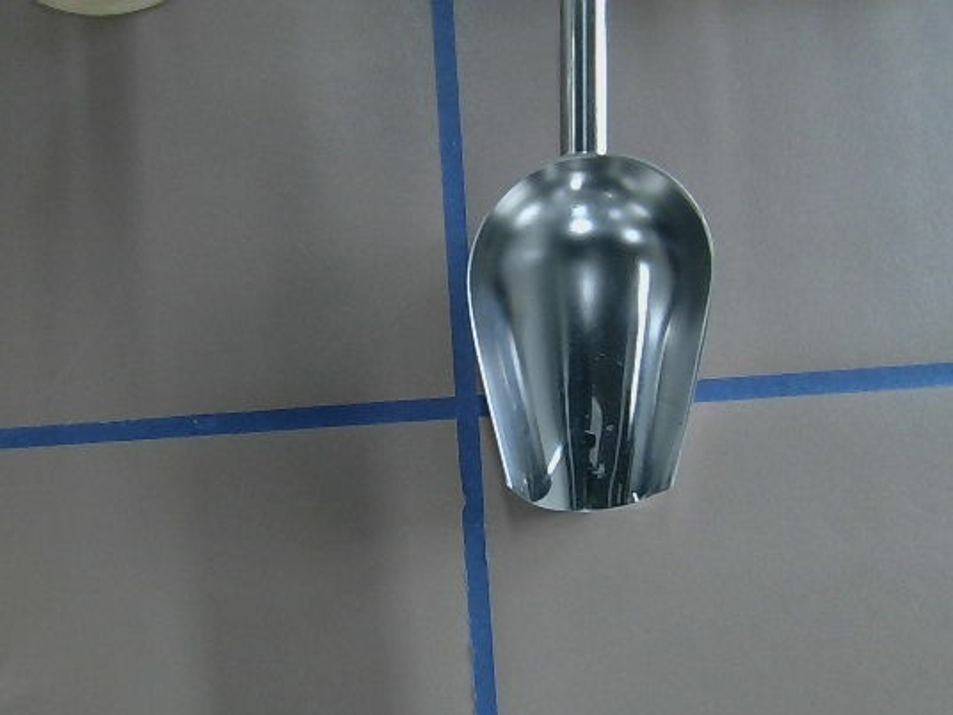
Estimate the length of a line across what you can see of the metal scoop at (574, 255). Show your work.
Real span ≈ 9.3 cm
Opposite edges: (472, 255), (710, 255)
Span in pixels = 710 - 472 = 238 px
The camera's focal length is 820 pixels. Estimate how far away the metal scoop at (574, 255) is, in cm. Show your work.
Depth = focal length · real span / span in pixels = 820 · 9.3 / 238 = 32.0 cm
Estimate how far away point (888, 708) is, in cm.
35.2
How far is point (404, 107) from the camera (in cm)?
38.1
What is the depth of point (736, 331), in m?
0.36
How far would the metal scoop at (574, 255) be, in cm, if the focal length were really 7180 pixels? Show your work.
Depth = focal length · real span / span in pixels = 7180 · 9.3 / 238 = 280.6 cm
